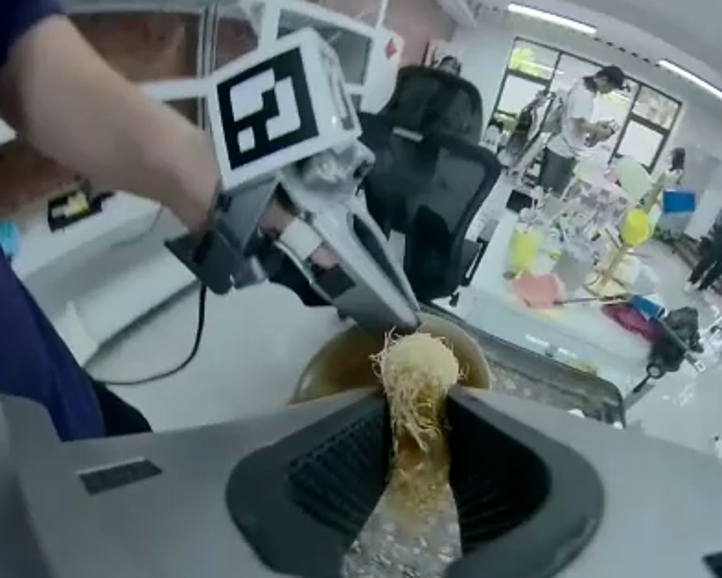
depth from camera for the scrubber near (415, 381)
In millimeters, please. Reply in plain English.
102 mm from the camera.
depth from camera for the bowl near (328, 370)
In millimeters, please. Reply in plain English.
190 mm from the camera.
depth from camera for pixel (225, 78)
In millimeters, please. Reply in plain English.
116 mm from the camera.
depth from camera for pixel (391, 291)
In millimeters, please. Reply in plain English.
172 mm from the camera.
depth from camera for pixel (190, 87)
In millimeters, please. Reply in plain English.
905 mm from the camera.
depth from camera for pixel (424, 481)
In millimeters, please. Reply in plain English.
104 mm from the camera.
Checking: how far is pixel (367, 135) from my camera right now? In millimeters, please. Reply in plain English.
Pixel (367, 135) sits about 758 mm away.
